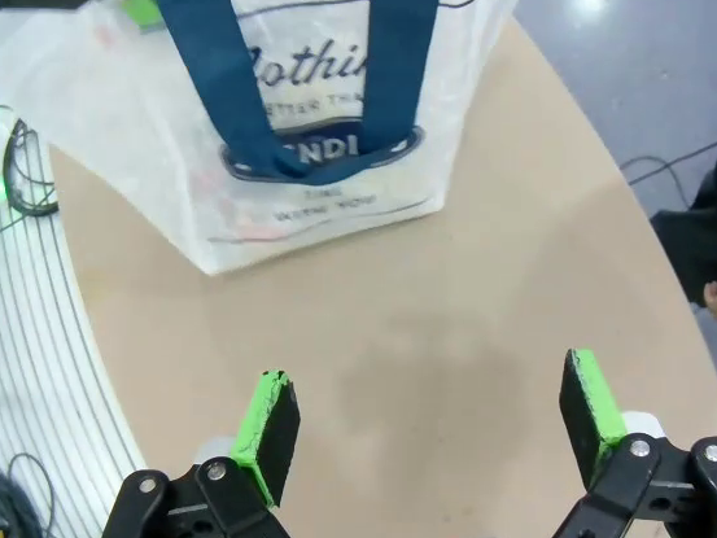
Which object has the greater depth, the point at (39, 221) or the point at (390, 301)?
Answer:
the point at (39, 221)
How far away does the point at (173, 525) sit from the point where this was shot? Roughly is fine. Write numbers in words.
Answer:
nine centimetres
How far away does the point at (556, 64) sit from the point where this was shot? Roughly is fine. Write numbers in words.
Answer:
one hundred thirty-five centimetres
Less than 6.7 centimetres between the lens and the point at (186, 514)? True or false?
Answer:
false
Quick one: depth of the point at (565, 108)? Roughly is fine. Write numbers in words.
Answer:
forty-seven centimetres
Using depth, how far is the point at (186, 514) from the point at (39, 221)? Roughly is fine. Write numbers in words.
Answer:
seventy-five centimetres
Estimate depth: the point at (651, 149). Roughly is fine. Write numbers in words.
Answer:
one hundred twenty-nine centimetres
